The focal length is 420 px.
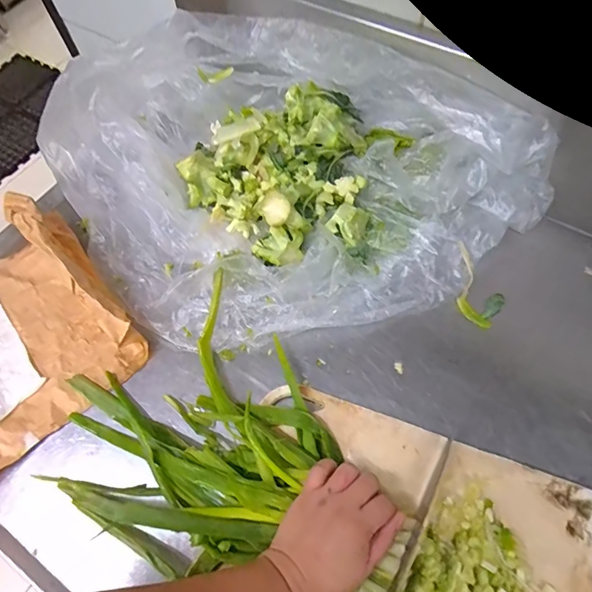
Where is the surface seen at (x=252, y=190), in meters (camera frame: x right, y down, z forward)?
(-0.059, -0.142, 0.581)

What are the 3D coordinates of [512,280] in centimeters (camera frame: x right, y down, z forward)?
(27.1, -1.8, 52.7)

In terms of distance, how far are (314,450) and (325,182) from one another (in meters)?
0.319

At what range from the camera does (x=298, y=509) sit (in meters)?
0.376

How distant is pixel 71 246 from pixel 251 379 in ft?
0.957

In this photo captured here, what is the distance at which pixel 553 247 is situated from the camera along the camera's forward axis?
552 mm

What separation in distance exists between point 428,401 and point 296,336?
172mm

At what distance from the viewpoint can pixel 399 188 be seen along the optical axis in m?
0.507

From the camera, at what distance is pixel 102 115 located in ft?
1.907

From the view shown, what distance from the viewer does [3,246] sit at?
0.596 metres

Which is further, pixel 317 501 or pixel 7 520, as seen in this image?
pixel 7 520

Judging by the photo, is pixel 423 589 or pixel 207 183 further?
pixel 207 183

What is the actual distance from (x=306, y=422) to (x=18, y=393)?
339 mm

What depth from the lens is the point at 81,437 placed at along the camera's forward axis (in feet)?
1.527

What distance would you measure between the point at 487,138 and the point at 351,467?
0.371 meters

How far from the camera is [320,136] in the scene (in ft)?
1.747

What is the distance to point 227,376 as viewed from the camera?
0.504 meters

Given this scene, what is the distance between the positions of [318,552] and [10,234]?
1.884 ft

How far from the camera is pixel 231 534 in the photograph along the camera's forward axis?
1.254 ft

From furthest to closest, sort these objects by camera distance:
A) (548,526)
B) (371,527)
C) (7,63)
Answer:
(7,63) > (548,526) > (371,527)

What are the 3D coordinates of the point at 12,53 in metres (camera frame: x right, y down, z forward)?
(-1.429, -1.216, 2.207)

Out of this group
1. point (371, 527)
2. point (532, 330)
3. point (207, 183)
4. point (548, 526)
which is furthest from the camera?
point (207, 183)

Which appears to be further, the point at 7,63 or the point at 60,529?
the point at 7,63
